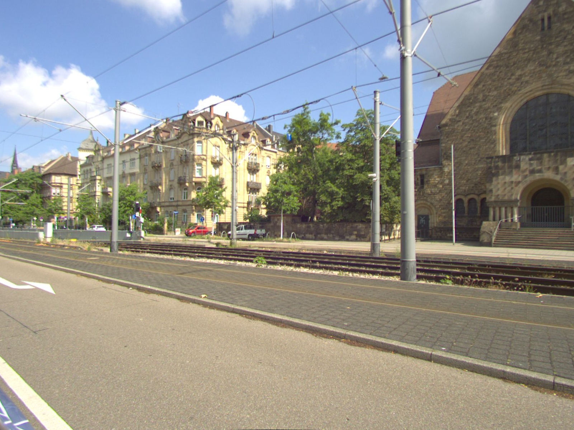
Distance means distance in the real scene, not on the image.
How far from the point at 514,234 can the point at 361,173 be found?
12781 millimetres

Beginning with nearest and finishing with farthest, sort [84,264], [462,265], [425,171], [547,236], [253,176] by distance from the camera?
1. [84,264]
2. [462,265]
3. [547,236]
4. [425,171]
5. [253,176]

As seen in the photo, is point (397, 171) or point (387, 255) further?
point (397, 171)

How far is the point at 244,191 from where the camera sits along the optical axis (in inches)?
2575

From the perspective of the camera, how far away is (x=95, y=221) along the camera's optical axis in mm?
72024

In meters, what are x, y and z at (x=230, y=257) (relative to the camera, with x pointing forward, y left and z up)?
(16.85, 2.67, -1.96)

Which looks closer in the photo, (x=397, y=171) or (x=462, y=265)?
(x=462, y=265)

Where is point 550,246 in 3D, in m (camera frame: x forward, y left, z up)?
(24.37, -17.47, -2.03)

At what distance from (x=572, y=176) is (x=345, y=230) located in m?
17.0

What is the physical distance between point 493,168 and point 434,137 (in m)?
13.2

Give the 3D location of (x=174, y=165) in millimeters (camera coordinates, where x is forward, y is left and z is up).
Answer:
(61858, 19599, 8501)

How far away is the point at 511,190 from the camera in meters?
27.8

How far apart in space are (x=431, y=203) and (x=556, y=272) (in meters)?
24.5

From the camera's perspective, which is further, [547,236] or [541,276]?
[547,236]

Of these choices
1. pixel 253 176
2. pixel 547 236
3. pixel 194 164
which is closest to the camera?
pixel 547 236

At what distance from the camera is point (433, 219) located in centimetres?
3503

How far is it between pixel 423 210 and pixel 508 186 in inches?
347

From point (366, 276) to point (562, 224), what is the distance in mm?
24455

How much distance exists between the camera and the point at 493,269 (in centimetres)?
1136

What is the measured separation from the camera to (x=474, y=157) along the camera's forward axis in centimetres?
3271

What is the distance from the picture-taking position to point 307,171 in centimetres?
4386

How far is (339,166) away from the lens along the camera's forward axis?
35.0 meters

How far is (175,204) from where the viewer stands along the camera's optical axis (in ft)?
201
